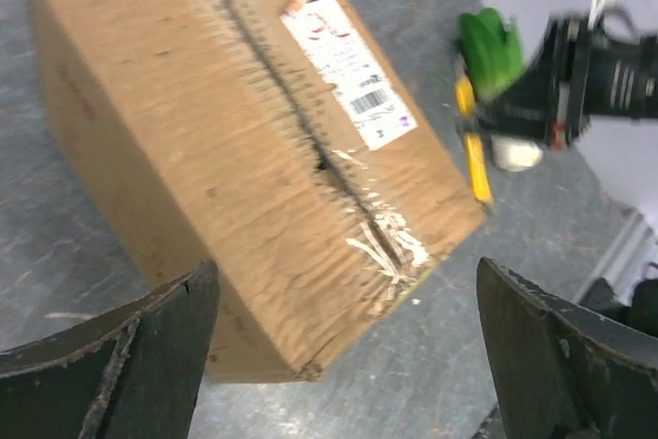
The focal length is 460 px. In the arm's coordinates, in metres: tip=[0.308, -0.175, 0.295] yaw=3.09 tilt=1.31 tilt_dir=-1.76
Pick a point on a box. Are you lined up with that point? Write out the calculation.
Box: at (223, 143)
Where the gripper would land if it went straight down: (251, 322)
Error right in the image ≈ -0.027 m
Error up in the image ≈ 0.091 m
Image right, in the arm's axes = (cos(yaw), sin(yaw)) = (cos(3.09), sin(3.09)) = (-0.999, 0.052)
Image up, in the arm's axes = (-sin(yaw), cos(yaw)) = (-0.052, -0.999)
Move = error right × image right + error up × image up = -0.027 × (-0.999, 0.052) + 0.091 × (-0.052, -0.999) = (0.022, -0.092) m
Target = tip + move = (0.308, -0.175) + (0.022, -0.092) = (0.330, -0.267) m
Distance to move = √(0.022² + (-0.092)²) = 0.095 m
Lined up (within 0.02 m)? 0.095 ≥ 0.02, so no
